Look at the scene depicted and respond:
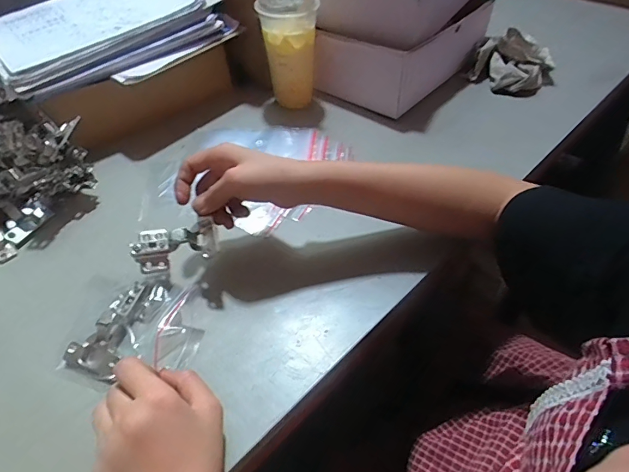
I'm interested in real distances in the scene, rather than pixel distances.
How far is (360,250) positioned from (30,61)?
0.494 m

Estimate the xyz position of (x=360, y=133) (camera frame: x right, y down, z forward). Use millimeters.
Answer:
(76, -169, 702)

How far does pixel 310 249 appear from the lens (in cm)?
50.3

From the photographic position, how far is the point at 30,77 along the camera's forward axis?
541mm

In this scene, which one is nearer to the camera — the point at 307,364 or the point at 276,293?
the point at 307,364

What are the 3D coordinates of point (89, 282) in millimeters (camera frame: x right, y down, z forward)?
(-250, 51, 474)

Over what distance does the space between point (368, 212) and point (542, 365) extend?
340mm

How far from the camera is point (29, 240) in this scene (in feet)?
1.703

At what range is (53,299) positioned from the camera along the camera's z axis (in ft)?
1.507

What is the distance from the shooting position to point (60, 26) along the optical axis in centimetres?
62.8

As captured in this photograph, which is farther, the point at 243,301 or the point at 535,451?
the point at 243,301

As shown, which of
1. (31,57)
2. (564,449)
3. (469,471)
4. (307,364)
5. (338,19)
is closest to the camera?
(564,449)

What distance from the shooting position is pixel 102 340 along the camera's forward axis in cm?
41.6

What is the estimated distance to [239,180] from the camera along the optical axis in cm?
42.2

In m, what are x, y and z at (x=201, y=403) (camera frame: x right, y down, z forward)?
(-0.092, 0.137, 0.349)

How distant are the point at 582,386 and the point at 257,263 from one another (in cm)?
32.3

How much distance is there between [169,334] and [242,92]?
481 millimetres

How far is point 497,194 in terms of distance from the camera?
43.6 centimetres

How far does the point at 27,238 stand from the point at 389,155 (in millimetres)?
530

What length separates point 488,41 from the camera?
739 mm

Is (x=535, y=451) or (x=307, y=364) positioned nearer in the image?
(x=535, y=451)

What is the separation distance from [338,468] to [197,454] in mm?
414

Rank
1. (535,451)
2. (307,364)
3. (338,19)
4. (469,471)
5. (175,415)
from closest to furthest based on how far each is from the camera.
(535,451) < (175,415) < (307,364) < (469,471) < (338,19)
